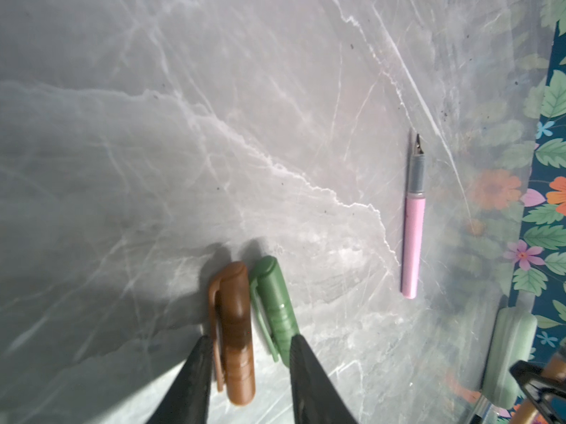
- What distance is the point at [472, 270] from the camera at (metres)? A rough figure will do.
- about 0.36 m
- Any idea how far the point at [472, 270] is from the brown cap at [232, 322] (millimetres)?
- about 381 mm
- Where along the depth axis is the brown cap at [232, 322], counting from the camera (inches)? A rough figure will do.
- about 4 in
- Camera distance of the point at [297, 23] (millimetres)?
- about 108 mm
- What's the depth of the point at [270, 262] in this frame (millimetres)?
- about 103 mm
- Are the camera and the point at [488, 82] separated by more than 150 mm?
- yes
